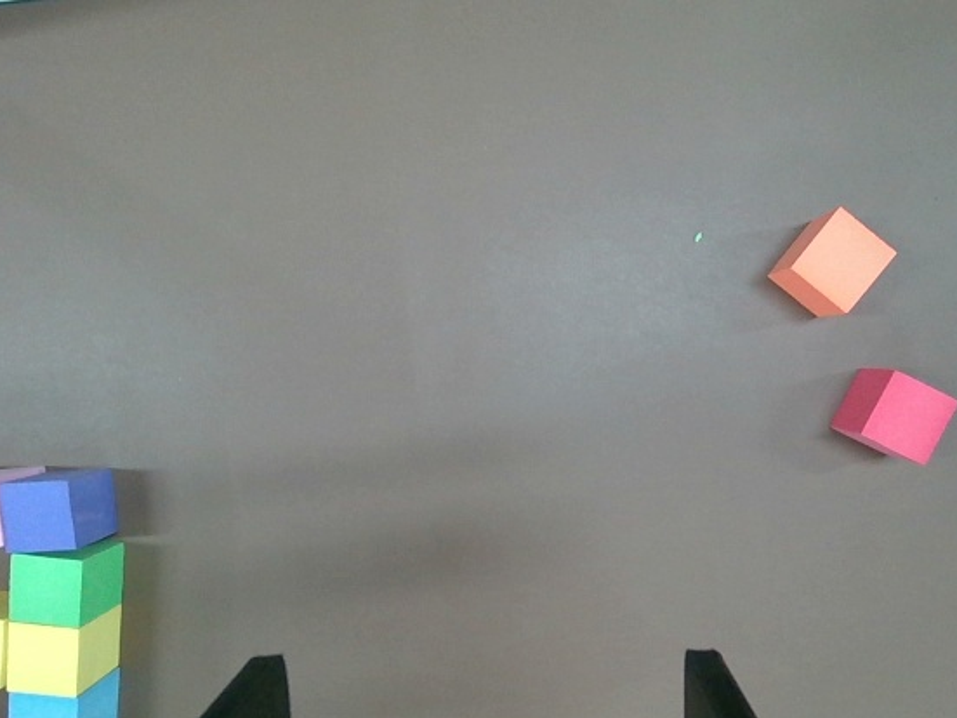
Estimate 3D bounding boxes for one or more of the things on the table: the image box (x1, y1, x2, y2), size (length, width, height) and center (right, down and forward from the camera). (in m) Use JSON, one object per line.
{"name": "orange cube", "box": [768, 207, 896, 316], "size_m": [0.072, 0.068, 0.059], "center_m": [0.287, -0.079, 0.551]}

